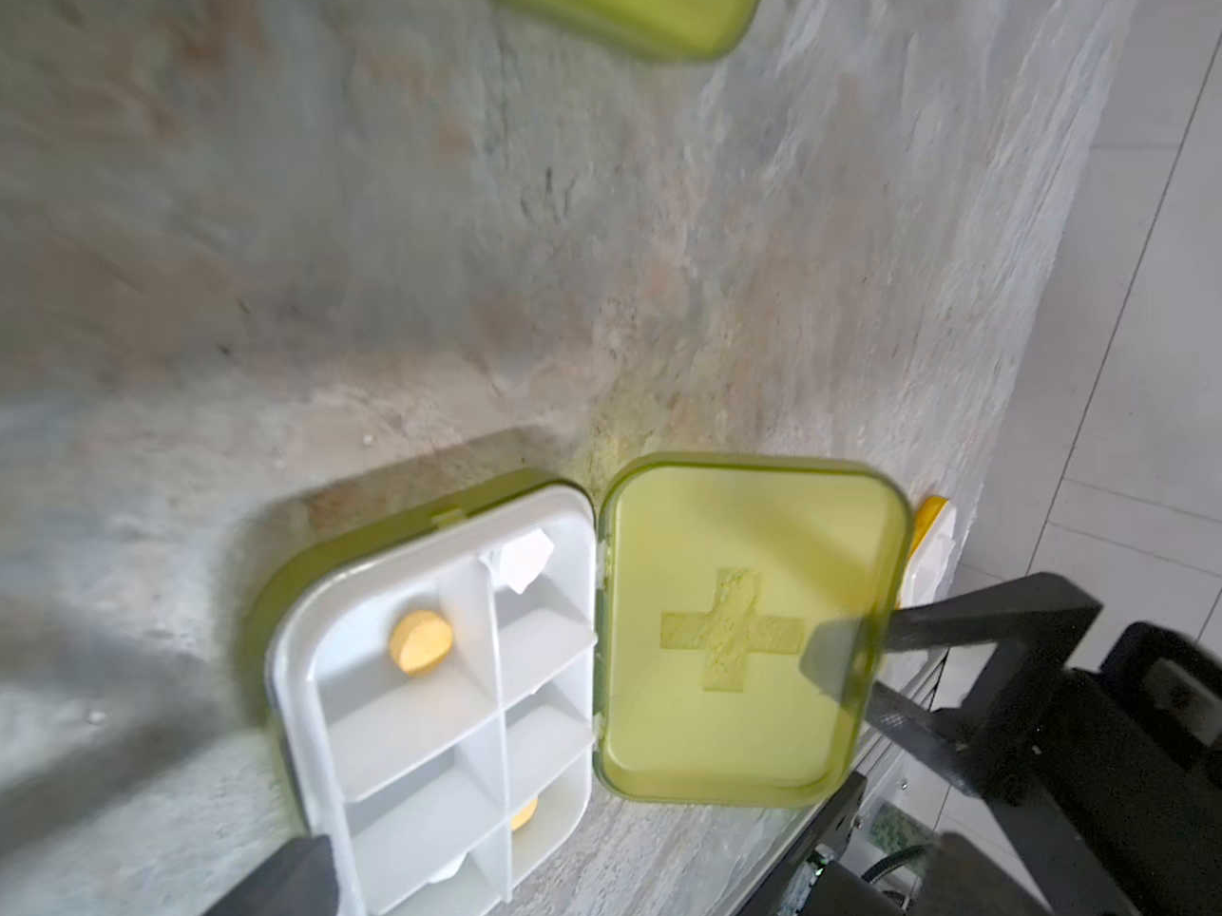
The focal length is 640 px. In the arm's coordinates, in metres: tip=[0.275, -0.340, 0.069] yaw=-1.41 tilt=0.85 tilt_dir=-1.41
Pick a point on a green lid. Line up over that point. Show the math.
Green lid: at (756, 550)
Going straight down, the gripper lands at: (463, 716)
Offset right in the image: about 0.077 m
Offset up in the image: about 0.004 m
Image right, in the arm's axes = (cos(yaw), sin(yaw)) = (cos(-1.41), sin(-1.41)) = (0.160, -0.987)
Image up, in the arm's axes = (-sin(yaw), cos(yaw)) = (0.987, 0.160)
Move = offset right * image right + offset up * image up = 0.077 * (0.160, -0.987) + 0.004 * (0.987, 0.160) = (0.016, -0.075) m
Goal = tip + move = (0.275, -0.340) + (0.016, -0.075) = (0.291, -0.415) m
Length of the move = sqrt(0.016^2 + (-0.075)^2) = 0.077 m
Lined up already (within 0.02 m)? 0.077 >= 0.02, so no
